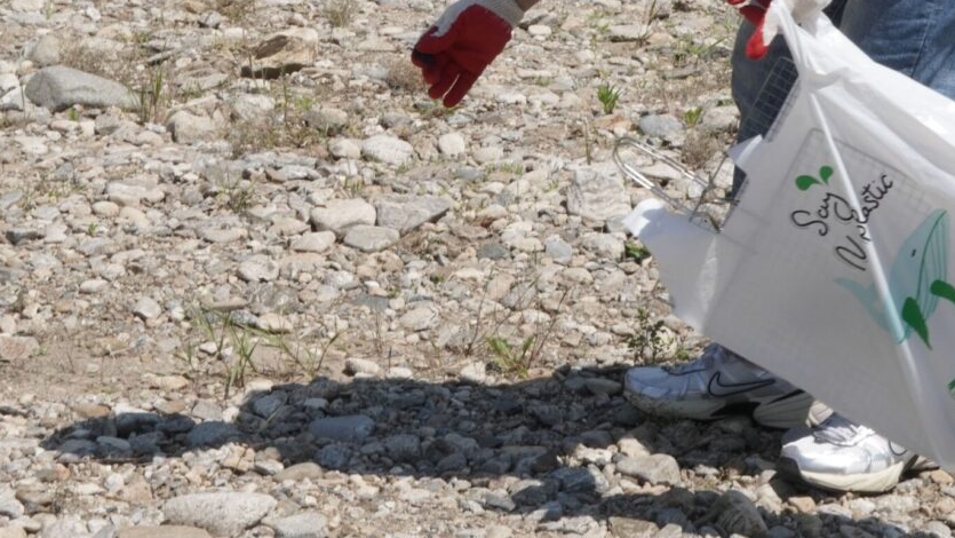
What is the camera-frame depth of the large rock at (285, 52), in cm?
1057.0
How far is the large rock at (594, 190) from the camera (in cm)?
903.1
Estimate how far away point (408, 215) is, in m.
8.852
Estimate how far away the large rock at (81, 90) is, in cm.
1000.8
